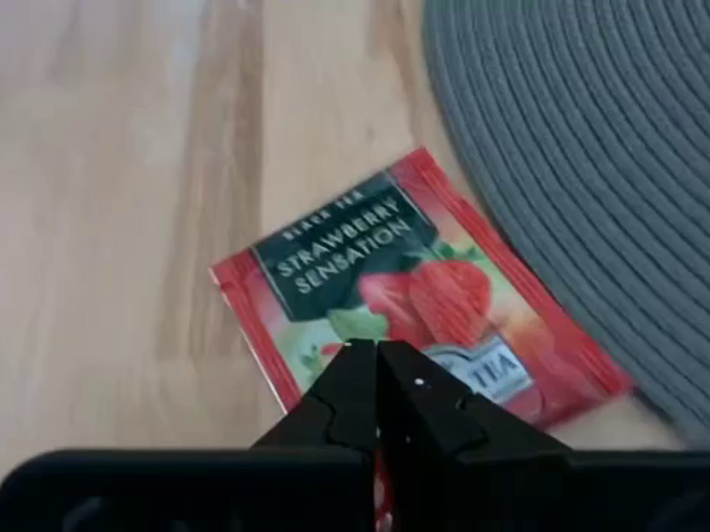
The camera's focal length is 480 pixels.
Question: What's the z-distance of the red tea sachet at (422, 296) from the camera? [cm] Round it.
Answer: 12 cm.

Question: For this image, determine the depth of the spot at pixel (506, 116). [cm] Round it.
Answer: 14 cm.

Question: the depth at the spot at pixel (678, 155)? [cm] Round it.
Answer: 13 cm.

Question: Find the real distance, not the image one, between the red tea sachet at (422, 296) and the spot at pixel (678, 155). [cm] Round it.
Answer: 8 cm.

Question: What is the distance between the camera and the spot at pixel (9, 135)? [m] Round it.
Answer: 0.15 m.

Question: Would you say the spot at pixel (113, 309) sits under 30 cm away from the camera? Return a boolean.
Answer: True

